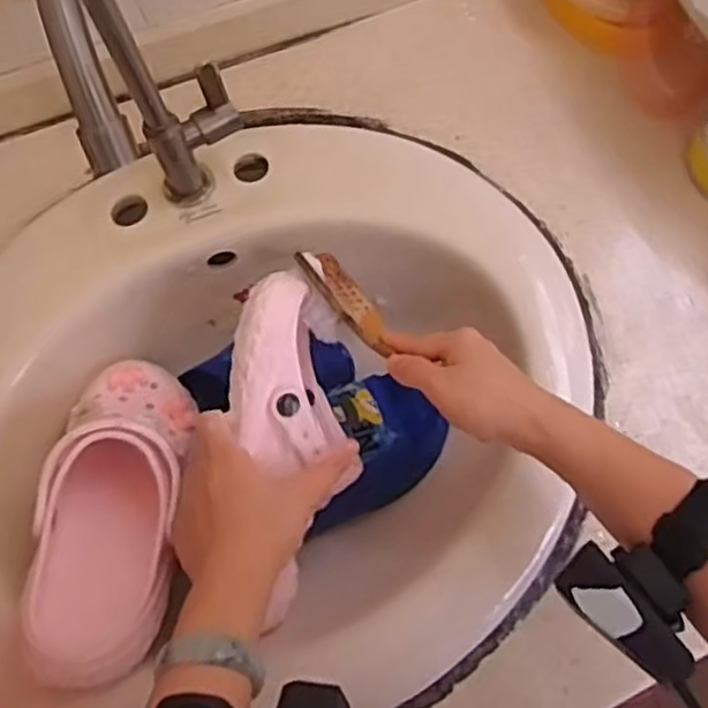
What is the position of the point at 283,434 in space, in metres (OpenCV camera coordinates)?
(-0.044, 0.045, 0.536)

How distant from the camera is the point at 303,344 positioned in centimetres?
60.5

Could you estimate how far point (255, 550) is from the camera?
0.492 meters

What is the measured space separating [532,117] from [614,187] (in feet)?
0.308

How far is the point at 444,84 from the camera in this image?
66.5 cm

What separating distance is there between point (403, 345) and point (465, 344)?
53mm

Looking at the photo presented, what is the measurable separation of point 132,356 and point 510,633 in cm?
35.1

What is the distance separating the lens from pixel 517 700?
52.3 cm

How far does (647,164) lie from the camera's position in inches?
24.46

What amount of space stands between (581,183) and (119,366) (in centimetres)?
39.9

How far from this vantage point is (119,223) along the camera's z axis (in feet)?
2.078

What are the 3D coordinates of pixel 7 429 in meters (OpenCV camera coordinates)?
(-0.243, 0.044, 0.594)

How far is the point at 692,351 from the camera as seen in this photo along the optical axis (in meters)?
0.573

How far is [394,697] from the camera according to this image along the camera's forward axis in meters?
0.532

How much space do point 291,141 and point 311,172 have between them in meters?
0.034

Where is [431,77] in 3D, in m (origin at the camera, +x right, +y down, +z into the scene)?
(0.072, -0.257, 0.670)

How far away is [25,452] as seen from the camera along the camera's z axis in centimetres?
61.2
